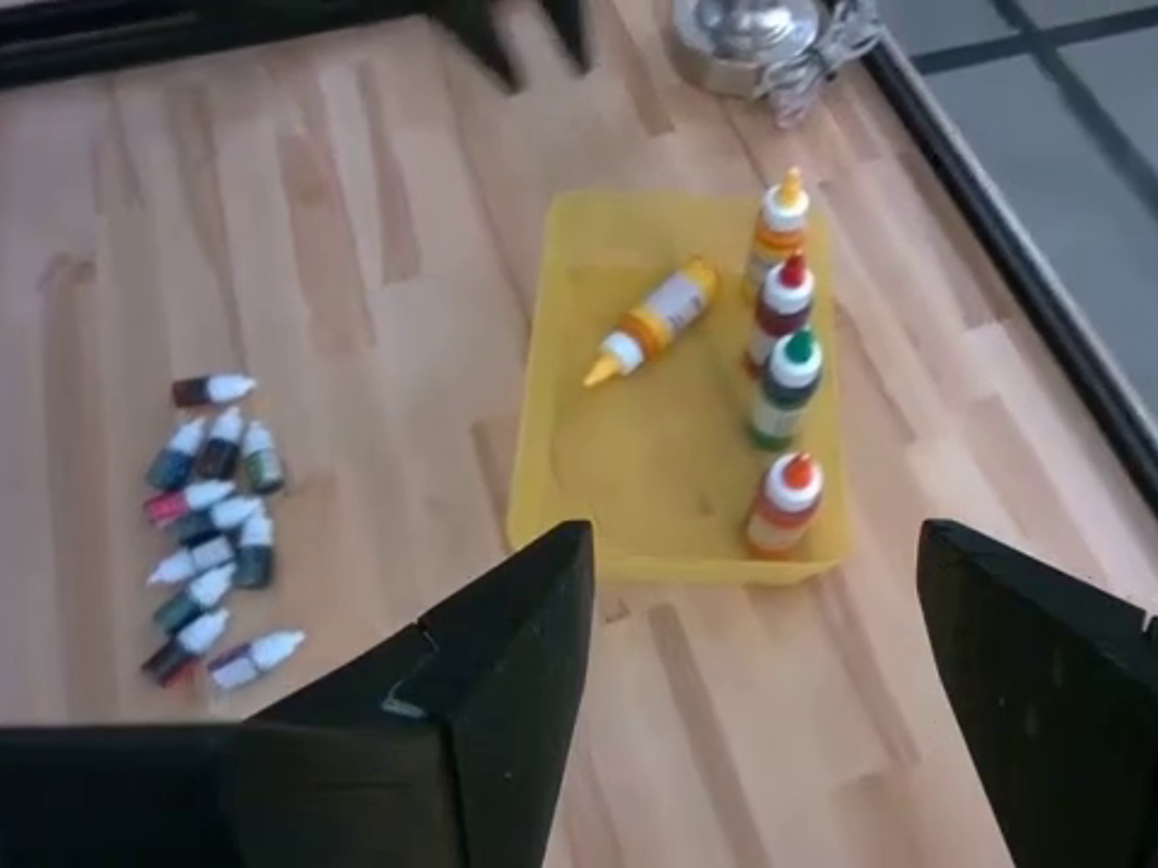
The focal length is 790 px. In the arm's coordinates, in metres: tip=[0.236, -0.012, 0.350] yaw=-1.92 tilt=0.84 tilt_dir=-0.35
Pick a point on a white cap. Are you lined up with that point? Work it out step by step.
White cap: at (201, 635)
Going straight down, the gripper lands at: (715, 761)
Error right in the image: about -0.286 m
Error up in the image: about 0.062 m
Image right, in the arm's axes = (cos(yaw), sin(yaw)) = (cos(-1.92), sin(-1.92)) = (-0.342, -0.940)
Image up, in the arm's axes = (-sin(yaw), cos(yaw)) = (0.940, -0.342)
Move = error right * image right + error up * image up = -0.286 * (-0.342, -0.940) + 0.062 * (0.940, -0.342) = (0.156, 0.248) m
New position = tip + move = (0.236, -0.012) + (0.156, 0.248) = (0.392, 0.236) m
Length of the move = sqrt(0.156^2 + 0.248^2) = 0.293 m
Lined up (within 0.02 m)? 0.293 >= 0.02, so no
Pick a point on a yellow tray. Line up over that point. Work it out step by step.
Yellow tray: at (640, 461)
Going straight down, the gripper lands at: (715, 761)
Error right in the image: about -0.047 m
Error up in the image: about 0.181 m
Image right, in the arm's axes = (cos(yaw), sin(yaw)) = (cos(-1.92), sin(-1.92)) = (-0.342, -0.940)
Image up, in the arm's axes = (-sin(yaw), cos(yaw)) = (0.940, -0.342)
Move = error right * image right + error up * image up = -0.047 * (-0.342, -0.940) + 0.181 * (0.940, -0.342) = (0.186, -0.018) m
New position = tip + move = (0.236, -0.012) + (0.186, -0.018) = (0.422, -0.030) m
Length of the move = sqrt(0.186^2 + (-0.018)^2) = 0.187 m
Lined up to begin with (within 0.02 m)? 0.187 >= 0.02, so no
